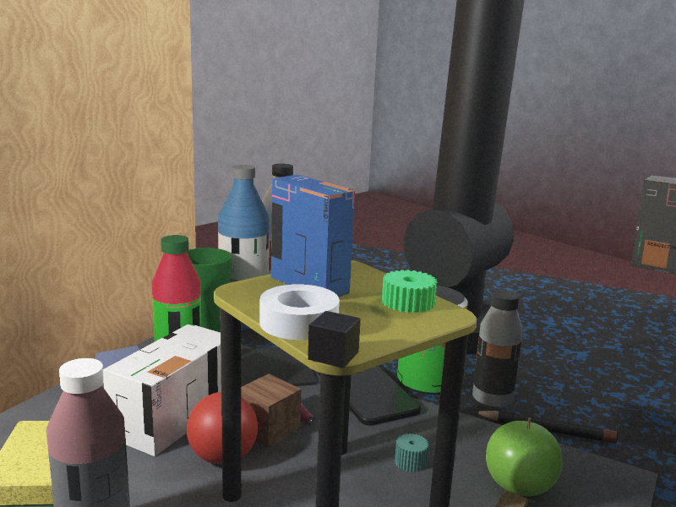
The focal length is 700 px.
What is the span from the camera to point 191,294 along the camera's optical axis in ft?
2.567

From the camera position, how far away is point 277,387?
717mm

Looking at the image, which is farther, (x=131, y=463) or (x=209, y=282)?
(x=209, y=282)

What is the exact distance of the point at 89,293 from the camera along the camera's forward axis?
120.9 cm

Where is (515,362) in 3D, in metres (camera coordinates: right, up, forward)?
(0.197, -0.121, 0.781)

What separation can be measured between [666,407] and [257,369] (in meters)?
0.477

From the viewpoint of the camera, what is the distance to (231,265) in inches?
36.69

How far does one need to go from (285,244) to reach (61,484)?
246 millimetres

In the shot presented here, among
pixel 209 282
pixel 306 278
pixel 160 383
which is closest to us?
pixel 306 278

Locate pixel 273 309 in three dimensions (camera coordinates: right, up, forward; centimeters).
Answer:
(-4.4, -3.9, 48.2)

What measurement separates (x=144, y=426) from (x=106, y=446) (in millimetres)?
156

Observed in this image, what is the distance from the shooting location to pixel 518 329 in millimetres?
771

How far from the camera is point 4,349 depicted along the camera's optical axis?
3.457 ft

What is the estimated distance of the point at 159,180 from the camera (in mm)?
1343

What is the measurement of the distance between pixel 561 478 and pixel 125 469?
1.315 feet

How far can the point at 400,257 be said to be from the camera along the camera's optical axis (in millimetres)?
1277

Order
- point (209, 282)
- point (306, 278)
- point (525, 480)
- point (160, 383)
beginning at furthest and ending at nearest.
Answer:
1. point (209, 282)
2. point (160, 383)
3. point (525, 480)
4. point (306, 278)

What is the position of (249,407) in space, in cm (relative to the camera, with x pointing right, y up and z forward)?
(-8.3, -14.6, 66.3)

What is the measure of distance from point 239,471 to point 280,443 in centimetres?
9.6

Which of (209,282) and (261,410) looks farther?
(209,282)

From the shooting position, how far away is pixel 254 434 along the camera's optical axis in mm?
658

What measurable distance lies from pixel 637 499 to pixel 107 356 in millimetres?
553
